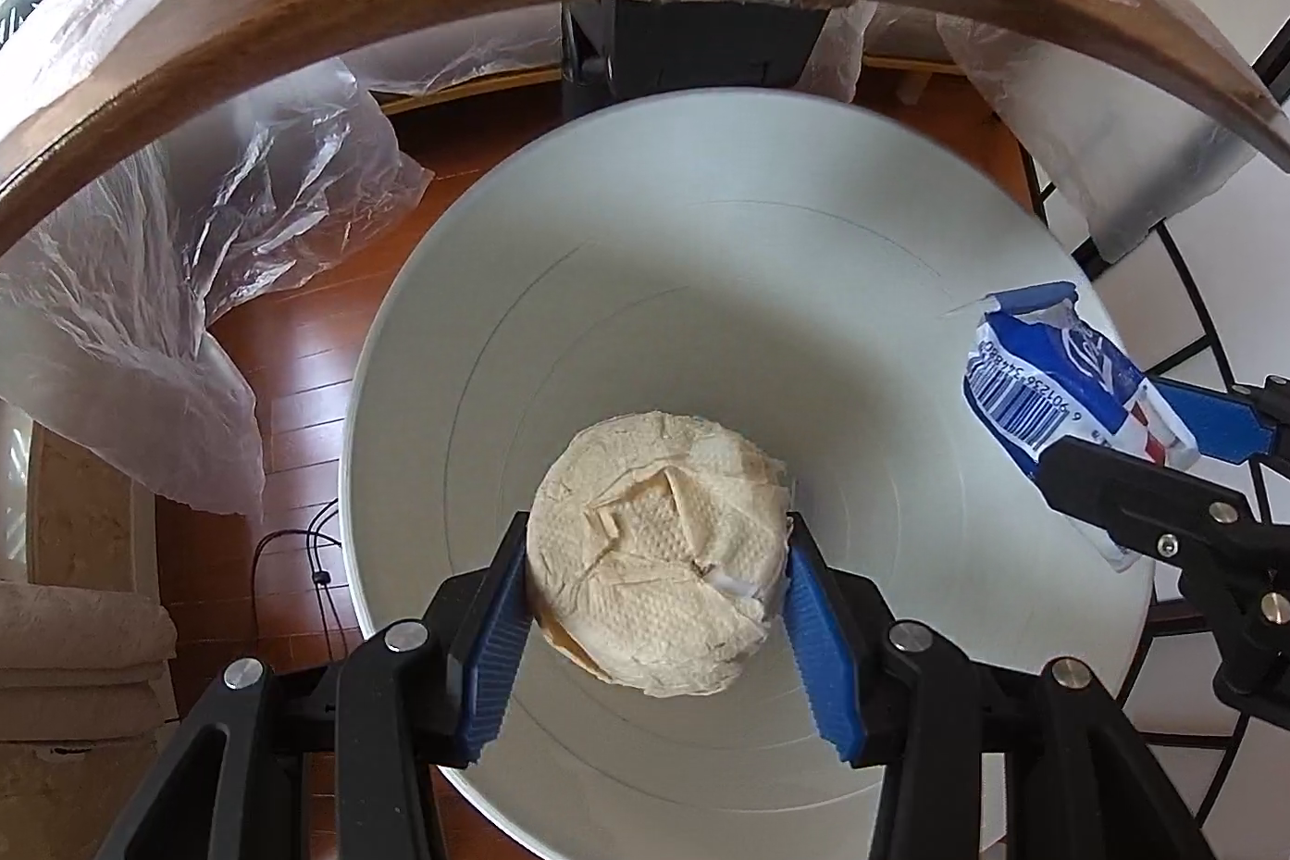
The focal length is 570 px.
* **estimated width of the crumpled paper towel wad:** 4.8 centimeters
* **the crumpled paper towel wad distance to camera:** 9.9 centimeters
